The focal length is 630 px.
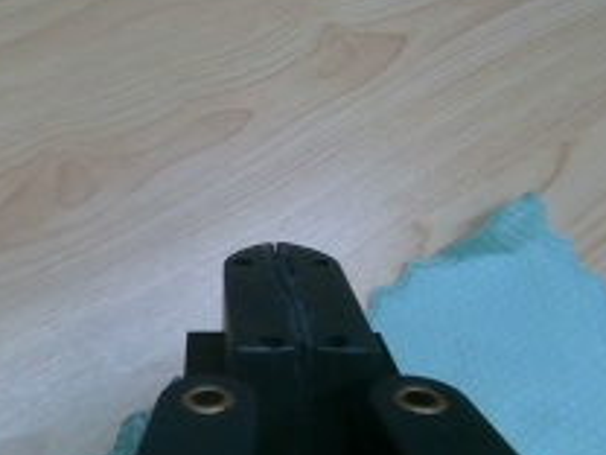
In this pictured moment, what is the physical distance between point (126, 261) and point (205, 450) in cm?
10.4

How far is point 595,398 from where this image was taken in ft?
0.56

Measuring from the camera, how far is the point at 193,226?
0.557 feet

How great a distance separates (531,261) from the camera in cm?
19.1

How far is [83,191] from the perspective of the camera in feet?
0.55

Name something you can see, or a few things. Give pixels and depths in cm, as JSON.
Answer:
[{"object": "cloth", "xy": [540, 336], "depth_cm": 17.8}]

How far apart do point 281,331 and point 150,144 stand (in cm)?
10.9

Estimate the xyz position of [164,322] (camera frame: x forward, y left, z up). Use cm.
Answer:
(15.3, 3.5, -2.4)

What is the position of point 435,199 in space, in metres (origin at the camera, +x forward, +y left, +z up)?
(0.195, -0.038, 0.008)

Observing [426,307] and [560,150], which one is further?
[560,150]

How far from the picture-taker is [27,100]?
179 millimetres

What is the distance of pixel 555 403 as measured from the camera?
168 mm

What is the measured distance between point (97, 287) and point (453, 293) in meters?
0.10

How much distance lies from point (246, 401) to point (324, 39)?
17.1 cm

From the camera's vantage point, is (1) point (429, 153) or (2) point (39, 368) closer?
(2) point (39, 368)

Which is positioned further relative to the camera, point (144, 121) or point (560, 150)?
point (560, 150)

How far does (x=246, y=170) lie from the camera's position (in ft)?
0.60

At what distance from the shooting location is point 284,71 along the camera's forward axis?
0.21 m
